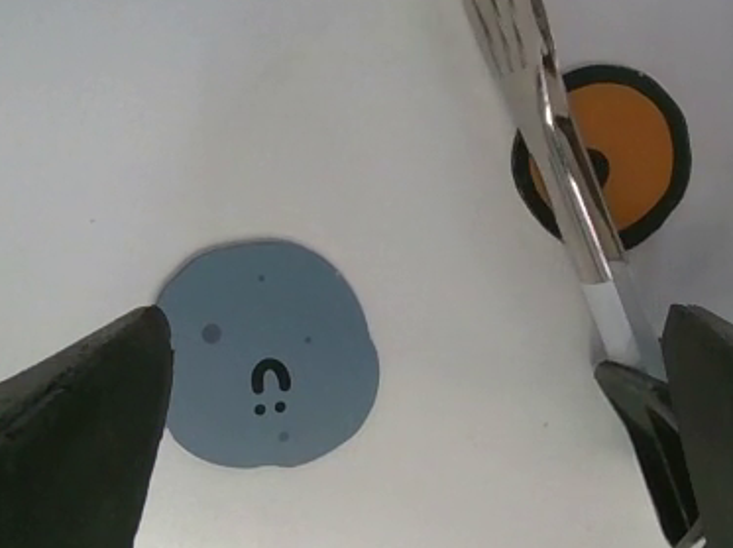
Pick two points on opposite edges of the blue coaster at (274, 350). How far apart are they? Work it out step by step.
Physical size ~ 8.3 cm
Opposite edges: (261, 243), (278, 466)
Size in the image = sqrt((278 - 261)**2 + (466 - 243)**2) = 224 px
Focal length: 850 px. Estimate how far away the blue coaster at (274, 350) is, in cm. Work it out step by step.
Distance from the camera = focal length * physical size / size in the image = 850 * 8.3 / 224 = 31.5 cm
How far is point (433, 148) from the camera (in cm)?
34.2
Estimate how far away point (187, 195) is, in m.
0.30
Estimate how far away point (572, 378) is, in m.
0.36
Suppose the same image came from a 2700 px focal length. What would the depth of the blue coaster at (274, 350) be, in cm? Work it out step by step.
Distance from the camera = focal length * physical size / size in the image = 2700 * 8.3 / 224 = 100.0 cm
